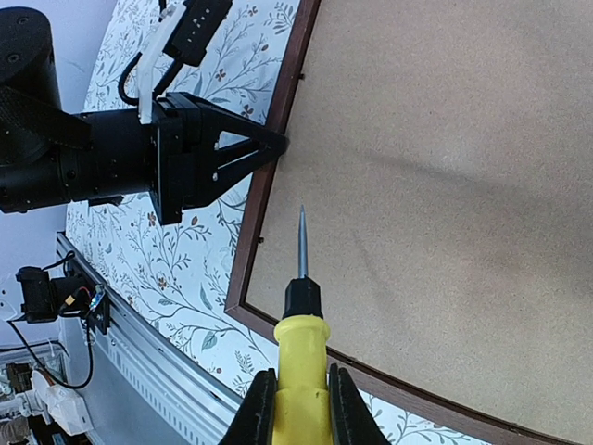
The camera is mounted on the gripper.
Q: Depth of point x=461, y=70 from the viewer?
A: The camera is 17.1 cm from point x=461, y=70.
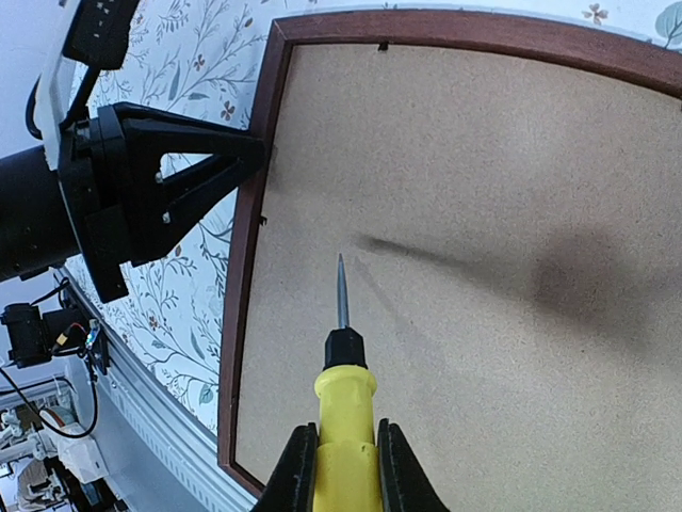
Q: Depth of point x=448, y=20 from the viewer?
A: The camera is 12.9 cm from point x=448, y=20.
